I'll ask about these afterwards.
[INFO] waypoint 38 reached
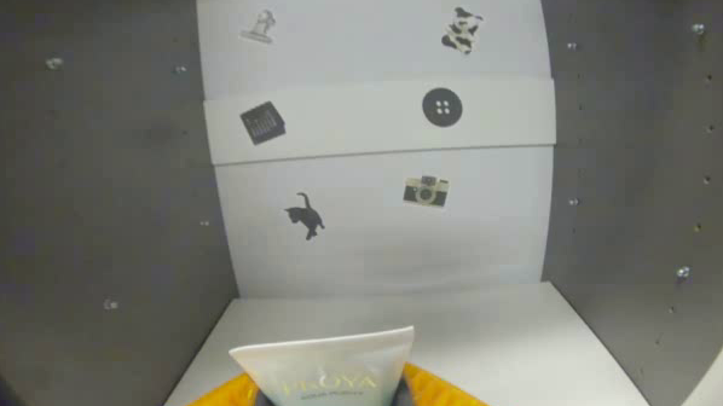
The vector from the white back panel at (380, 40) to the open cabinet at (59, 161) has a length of 30 centimeters.
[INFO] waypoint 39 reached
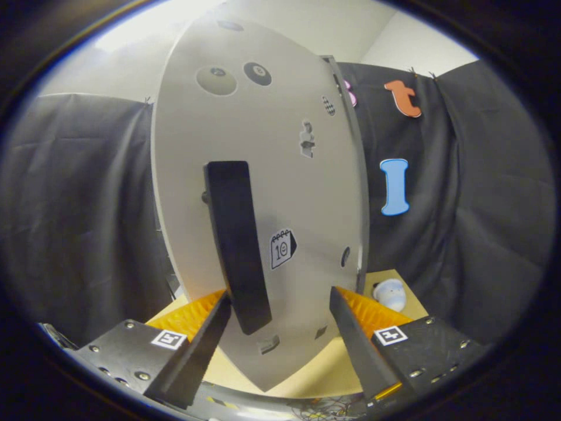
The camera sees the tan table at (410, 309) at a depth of 52 centimeters.
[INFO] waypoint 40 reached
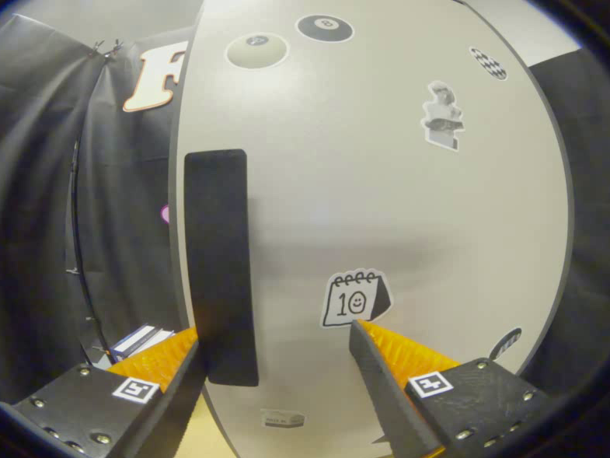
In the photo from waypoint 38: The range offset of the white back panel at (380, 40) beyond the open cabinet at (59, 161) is 18 centimeters.
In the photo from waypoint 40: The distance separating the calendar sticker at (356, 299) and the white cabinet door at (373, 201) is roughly 6 centimeters.
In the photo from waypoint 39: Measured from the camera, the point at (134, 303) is 73 centimeters away.
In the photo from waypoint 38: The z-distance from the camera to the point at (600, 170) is 29 centimeters.
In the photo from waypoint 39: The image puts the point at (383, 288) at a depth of 64 centimeters.
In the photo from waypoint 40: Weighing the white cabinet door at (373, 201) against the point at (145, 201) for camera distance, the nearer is the white cabinet door at (373, 201).
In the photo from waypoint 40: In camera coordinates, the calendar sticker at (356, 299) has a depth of 13 centimeters.
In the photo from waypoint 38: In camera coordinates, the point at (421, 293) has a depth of 40 centimeters.
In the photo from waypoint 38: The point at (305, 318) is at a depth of 36 centimeters.
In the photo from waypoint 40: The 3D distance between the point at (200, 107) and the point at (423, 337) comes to 21 centimeters.
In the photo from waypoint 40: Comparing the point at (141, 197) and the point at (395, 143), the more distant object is the point at (141, 197).
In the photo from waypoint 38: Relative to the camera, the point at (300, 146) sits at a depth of 37 centimeters.
